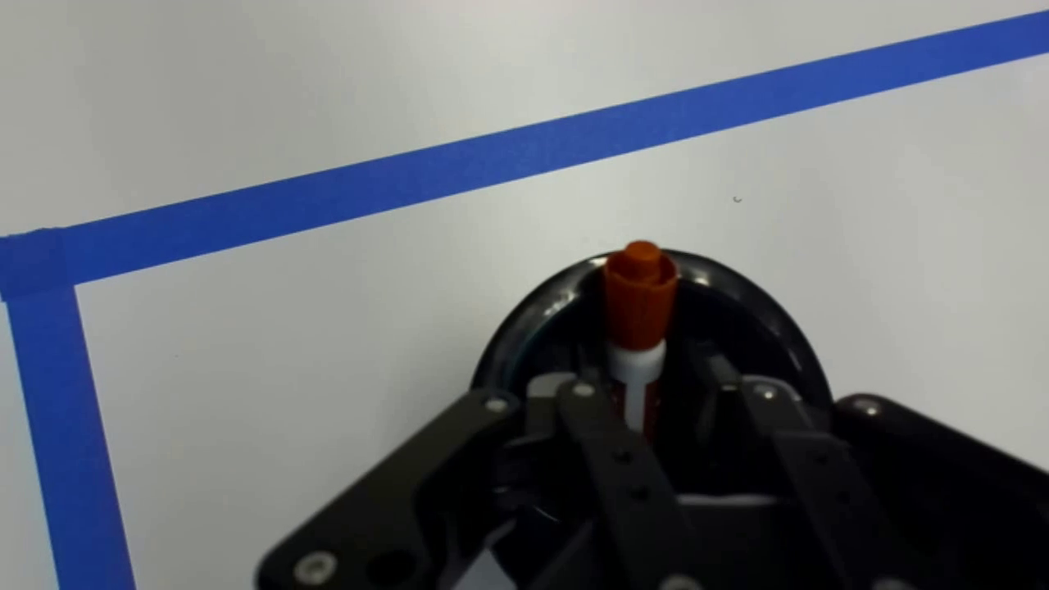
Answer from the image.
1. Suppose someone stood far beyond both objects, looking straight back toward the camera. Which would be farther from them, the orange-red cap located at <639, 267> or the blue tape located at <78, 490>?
the orange-red cap
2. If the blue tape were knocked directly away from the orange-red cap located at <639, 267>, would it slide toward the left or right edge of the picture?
left
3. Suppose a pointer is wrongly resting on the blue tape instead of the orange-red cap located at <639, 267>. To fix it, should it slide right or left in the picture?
right
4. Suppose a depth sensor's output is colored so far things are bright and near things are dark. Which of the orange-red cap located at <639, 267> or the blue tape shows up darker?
the orange-red cap
